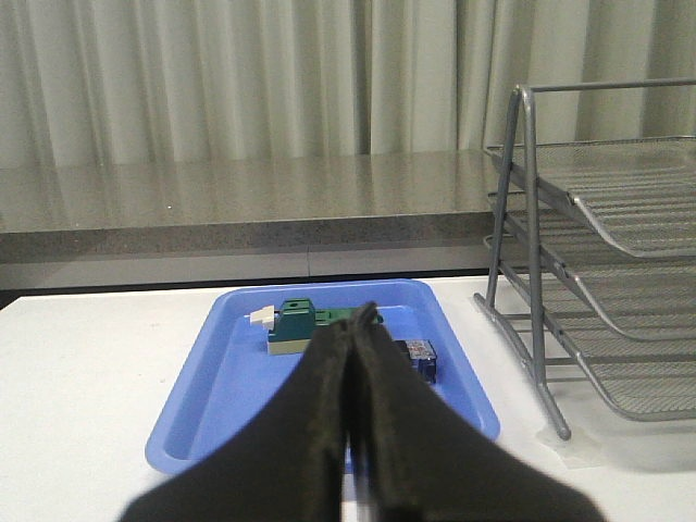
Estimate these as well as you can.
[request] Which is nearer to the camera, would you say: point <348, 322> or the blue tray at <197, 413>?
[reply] Point <348, 322>.
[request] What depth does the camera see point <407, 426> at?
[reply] About 0.075 meters.
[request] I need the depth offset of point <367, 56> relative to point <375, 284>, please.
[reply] About 0.579 meters.
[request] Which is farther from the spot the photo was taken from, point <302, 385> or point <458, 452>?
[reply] Point <302, 385>.
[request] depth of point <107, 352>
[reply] About 0.595 meters.
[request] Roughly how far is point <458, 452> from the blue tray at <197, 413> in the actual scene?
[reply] About 0.432 meters.
